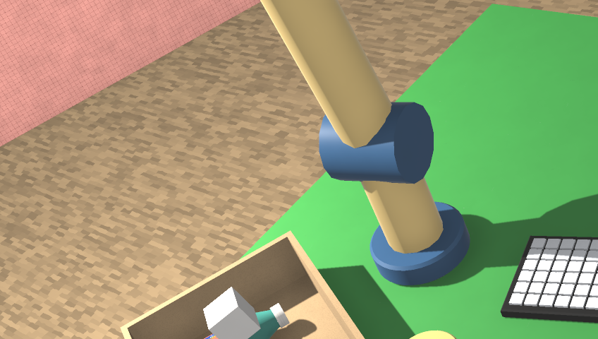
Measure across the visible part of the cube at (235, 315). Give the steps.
True size ≈ 6.2 cm
Edges: (213, 333), (250, 304)
Size in the image = √((250 − 213)² + (333 − 304)²) = 47 px
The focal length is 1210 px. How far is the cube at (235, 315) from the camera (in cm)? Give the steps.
Distance = focal length × true size / size in the image = 1210 × 6.2 / 47 = 159.6 cm
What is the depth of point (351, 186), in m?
1.784
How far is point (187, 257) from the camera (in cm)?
342.3
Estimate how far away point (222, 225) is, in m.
3.478
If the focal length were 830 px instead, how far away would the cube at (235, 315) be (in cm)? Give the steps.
Distance = focal length × true size / size in the image = 830 × 6.2 / 47 = 109.5 cm
